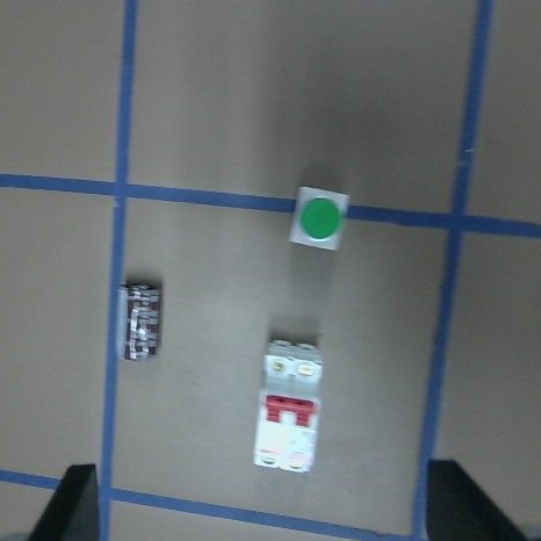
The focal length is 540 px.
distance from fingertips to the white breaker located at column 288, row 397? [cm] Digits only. 19.6
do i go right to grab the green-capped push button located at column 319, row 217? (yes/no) yes
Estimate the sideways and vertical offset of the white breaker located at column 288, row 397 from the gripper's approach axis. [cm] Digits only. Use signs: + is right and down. (3.5, 3.9)
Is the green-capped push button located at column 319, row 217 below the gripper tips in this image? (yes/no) no
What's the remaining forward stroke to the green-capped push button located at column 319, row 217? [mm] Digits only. 195
